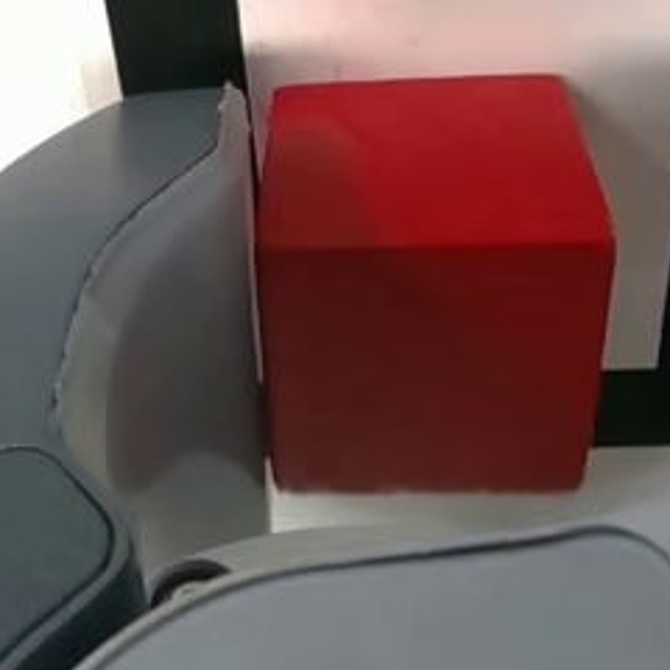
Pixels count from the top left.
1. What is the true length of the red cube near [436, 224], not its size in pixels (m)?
~0.054 meters
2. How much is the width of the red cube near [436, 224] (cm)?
~3.9 centimeters
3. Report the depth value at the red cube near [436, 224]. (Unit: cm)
~12.2 centimeters
